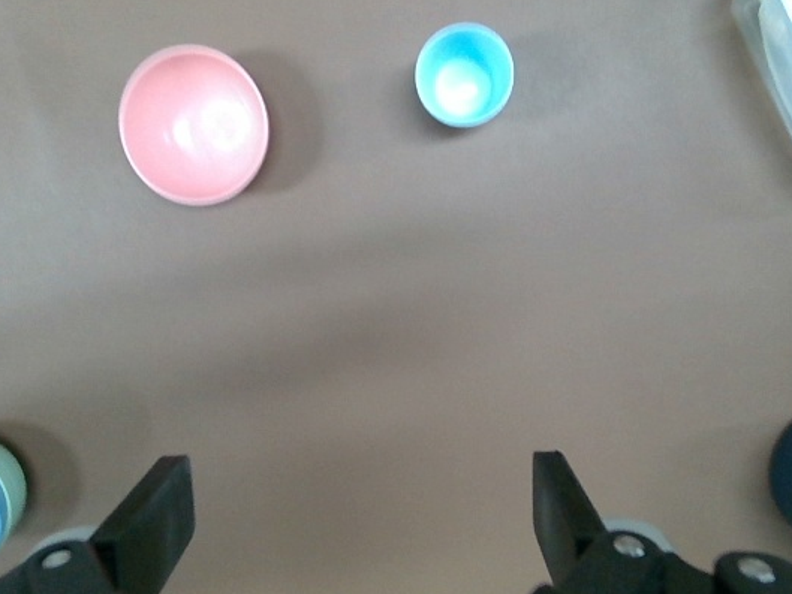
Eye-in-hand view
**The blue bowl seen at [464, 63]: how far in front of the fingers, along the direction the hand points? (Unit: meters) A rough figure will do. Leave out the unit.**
0.38

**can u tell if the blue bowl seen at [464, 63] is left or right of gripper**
right

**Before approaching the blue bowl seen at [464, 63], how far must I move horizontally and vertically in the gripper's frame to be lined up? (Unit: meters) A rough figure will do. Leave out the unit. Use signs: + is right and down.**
[0.07, -0.18]

